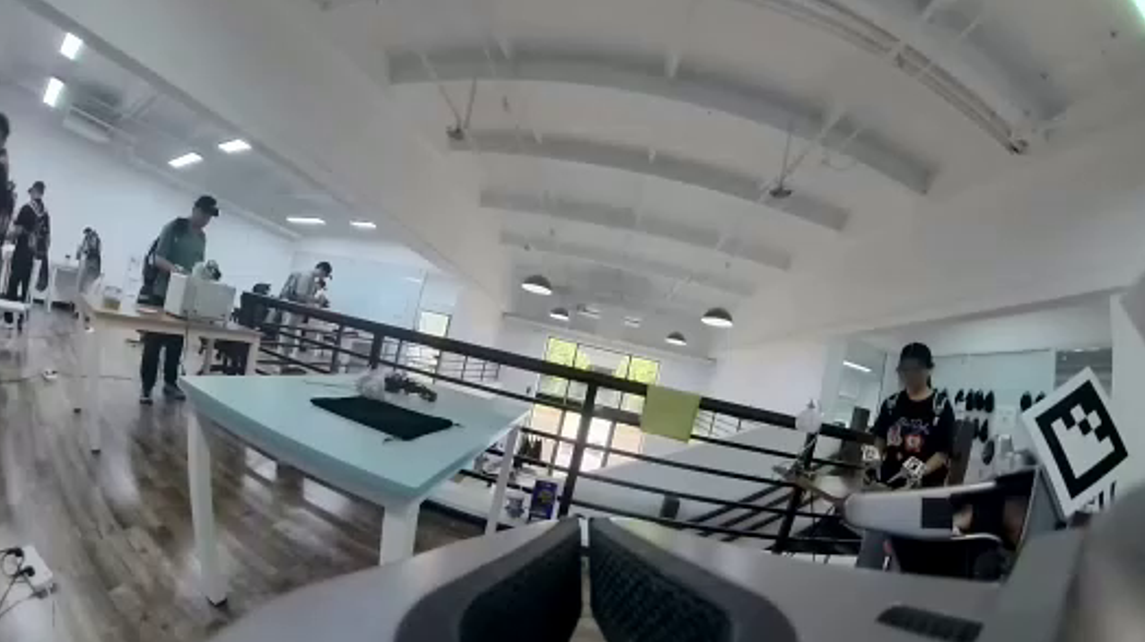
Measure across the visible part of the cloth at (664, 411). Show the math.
Real size ≈ 29.2 cm
Opposite edges: (643, 407), (694, 418)
Size in the image = √((694 − 643)² + (418 − 407)²) = 52 px
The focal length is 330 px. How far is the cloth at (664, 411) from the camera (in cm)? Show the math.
Distance = focal length × real size ÷ size in the image = 330 × 29.2 ÷ 52 = 185.3 cm
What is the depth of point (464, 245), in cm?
541.2
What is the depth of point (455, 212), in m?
4.857
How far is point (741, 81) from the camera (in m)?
2.185
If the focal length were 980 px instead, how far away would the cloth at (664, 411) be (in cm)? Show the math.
Distance = focal length × real size ÷ size in the image = 980 × 29.2 ÷ 52 = 550.3 cm
